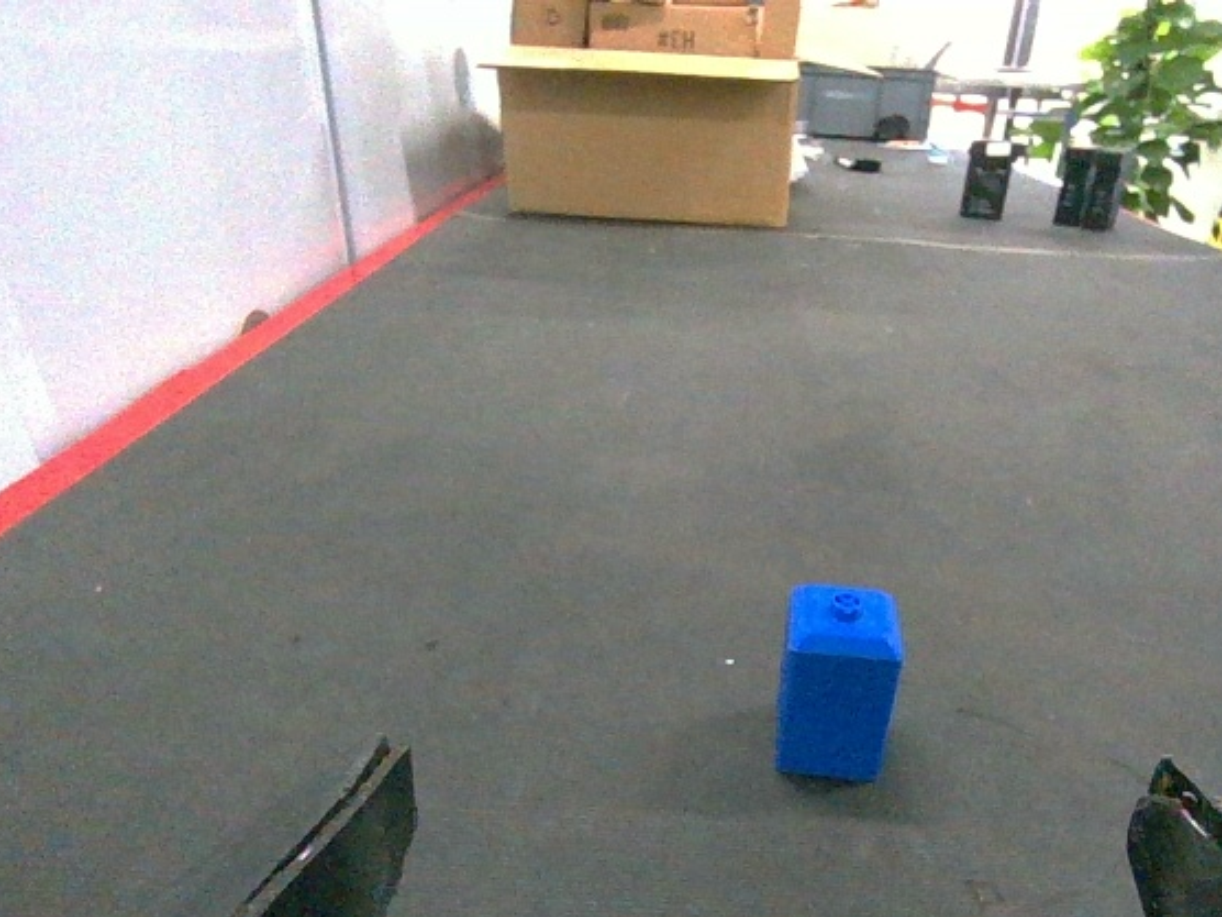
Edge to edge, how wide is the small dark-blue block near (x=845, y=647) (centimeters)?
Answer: 4.6 centimeters
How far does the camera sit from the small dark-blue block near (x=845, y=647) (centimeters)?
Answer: 34.5 centimeters
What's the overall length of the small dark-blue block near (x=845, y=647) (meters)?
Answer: 0.083 meters
